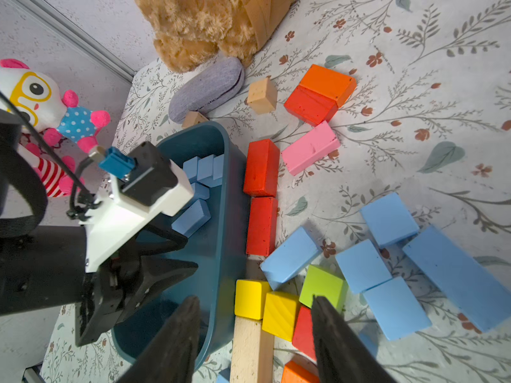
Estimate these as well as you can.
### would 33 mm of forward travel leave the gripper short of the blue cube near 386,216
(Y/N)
Y.

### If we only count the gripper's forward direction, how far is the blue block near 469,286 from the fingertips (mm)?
About 39 mm.

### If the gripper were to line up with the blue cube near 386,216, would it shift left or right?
Right.

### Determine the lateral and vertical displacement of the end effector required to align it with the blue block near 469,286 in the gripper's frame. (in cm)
Right: 14.2 cm, down: 3.1 cm.

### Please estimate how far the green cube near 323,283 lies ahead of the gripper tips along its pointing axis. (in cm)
About 6.3 cm.

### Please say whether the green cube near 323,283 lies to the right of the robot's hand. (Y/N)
Y.

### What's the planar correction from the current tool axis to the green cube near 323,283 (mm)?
Right: 54 mm, down: 57 mm.

